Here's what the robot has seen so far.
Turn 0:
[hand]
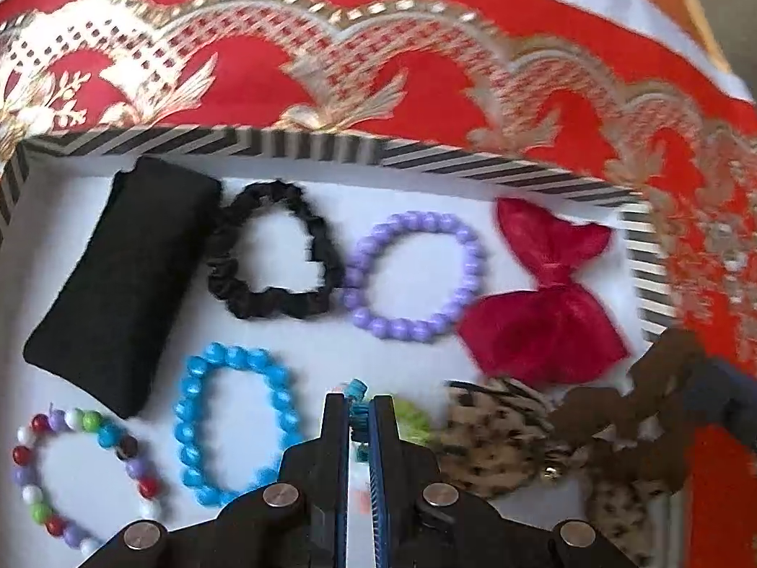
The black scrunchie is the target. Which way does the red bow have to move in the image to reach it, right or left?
left

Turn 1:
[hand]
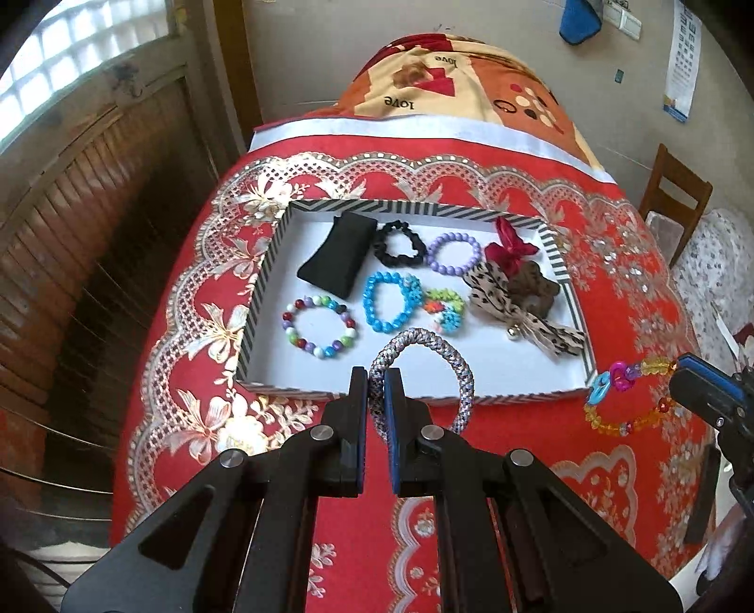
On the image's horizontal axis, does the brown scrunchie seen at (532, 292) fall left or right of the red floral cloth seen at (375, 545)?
right

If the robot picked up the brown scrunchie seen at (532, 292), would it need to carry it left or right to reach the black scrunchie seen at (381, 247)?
left

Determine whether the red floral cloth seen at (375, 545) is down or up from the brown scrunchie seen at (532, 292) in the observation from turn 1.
down

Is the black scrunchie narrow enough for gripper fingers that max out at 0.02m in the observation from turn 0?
no

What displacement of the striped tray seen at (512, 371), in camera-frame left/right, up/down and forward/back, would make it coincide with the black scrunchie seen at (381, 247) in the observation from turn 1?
left 0.125m, then up 0.127m, then forward 0.061m

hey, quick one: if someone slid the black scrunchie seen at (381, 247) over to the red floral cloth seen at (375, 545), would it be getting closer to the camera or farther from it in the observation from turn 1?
closer

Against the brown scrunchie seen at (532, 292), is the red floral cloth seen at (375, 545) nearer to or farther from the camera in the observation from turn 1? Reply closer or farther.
closer

